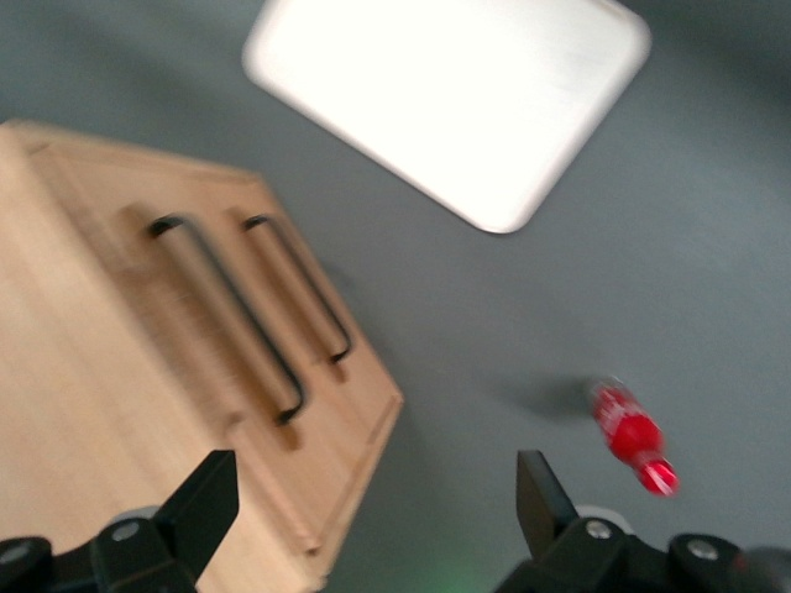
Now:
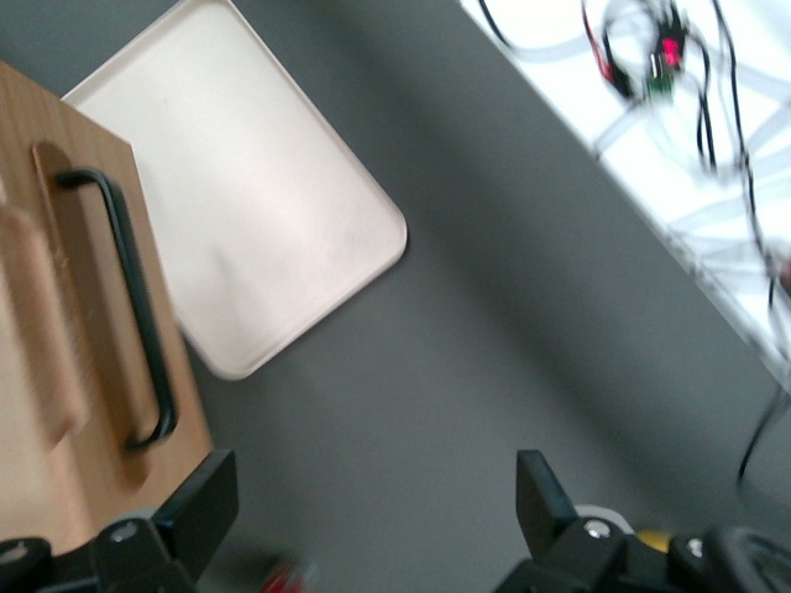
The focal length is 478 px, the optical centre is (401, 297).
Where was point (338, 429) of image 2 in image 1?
[612, 249]
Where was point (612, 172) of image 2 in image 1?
out of view
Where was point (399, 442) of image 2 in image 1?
[678, 242]
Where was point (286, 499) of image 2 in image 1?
[579, 328]
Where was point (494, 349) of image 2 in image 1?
[759, 116]
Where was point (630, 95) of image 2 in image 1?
out of view
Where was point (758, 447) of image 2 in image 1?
out of view
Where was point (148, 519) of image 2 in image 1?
on the gripper
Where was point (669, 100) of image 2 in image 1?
out of view
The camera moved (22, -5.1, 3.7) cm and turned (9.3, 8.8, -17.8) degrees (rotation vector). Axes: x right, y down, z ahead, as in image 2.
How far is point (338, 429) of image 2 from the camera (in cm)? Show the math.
In image 1: (612, 249)
Lens distortion: small
With the camera's turn undone = (612, 249) rotated by (-9.3, -8.8, 17.8) degrees = (524, 379)
Shift in x = 524 − 338 = 186 px
Pixels from centre = 524 − 401 = 123 px
Depth = (focal length × move right − pixels from centre × move ahead) ÷ shift = (478 × 22 − 123 × 3.7) ÷ 186 = (10516 − 455.1) ÷ 186 = 10060.9 ÷ 186 = 54.1 cm
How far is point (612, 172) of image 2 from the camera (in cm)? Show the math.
In image 1: out of view, so can't triangulate
Depth ≈ 52.7 cm
